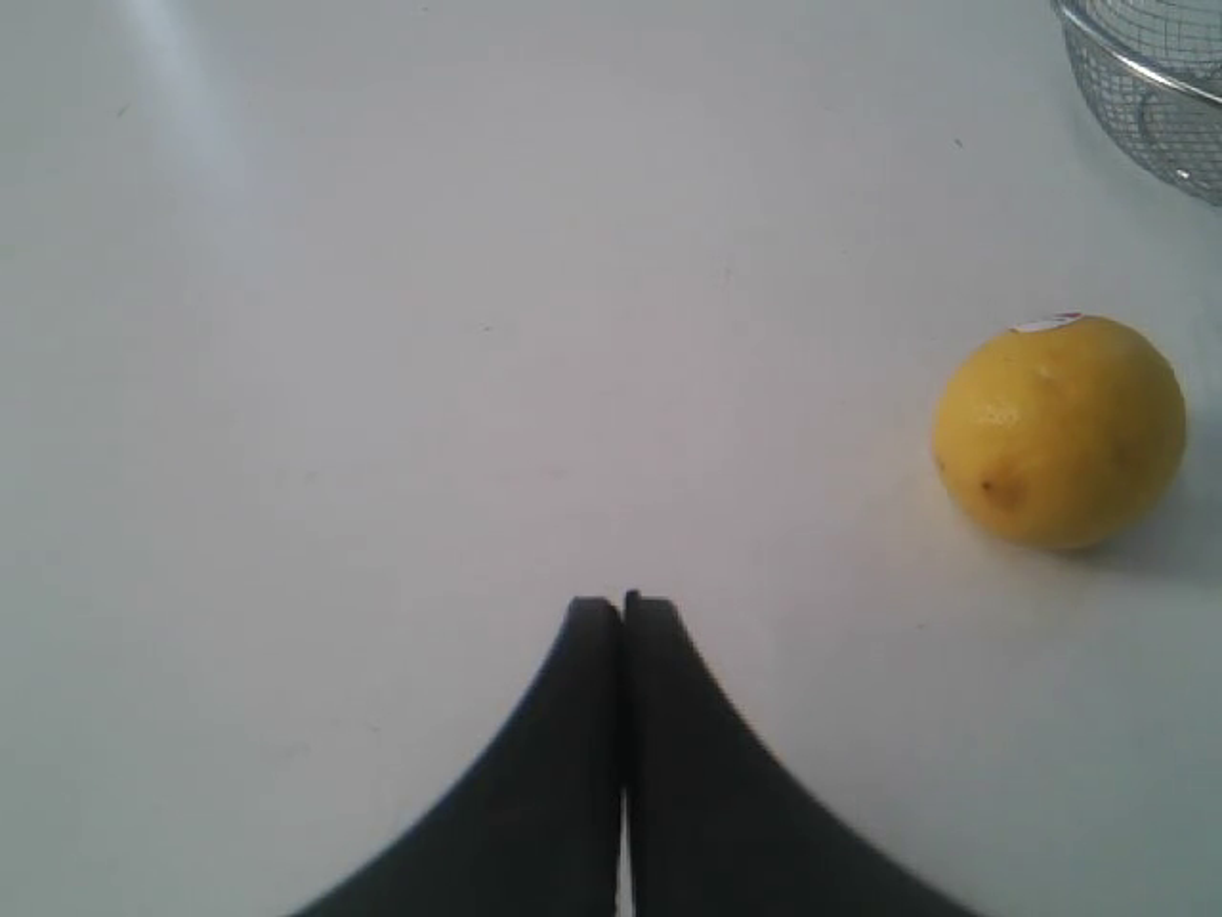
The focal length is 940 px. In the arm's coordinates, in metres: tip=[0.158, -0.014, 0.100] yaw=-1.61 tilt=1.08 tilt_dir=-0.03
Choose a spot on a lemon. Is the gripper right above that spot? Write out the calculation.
Lemon: at (1058, 425)
Spot straight below the gripper: (620, 902)
Error right in the picture ≈ 0.101 m
Error up in the picture ≈ 0.086 m
Picture right, in the arm's axes = (cos(yaw), sin(yaw)) = (cos(-1.61), sin(-1.61)) = (-0.039, -0.999)
Picture up, in the arm's axes = (-sin(yaw), cos(yaw)) = (0.999, -0.039)
Move = error right × picture right + error up × picture up = 0.101 × (-0.039, -0.999) + 0.086 × (0.999, -0.039) = (0.082, -0.104) m
Target = tip + move = (0.158, -0.014) + (0.082, -0.104) = (0.240, -0.118) m
Length of the move = √(0.082² + (-0.104)²) = 0.132 m
Lined up (within 0.02 m)? 0.132 ≥ 0.02, so no
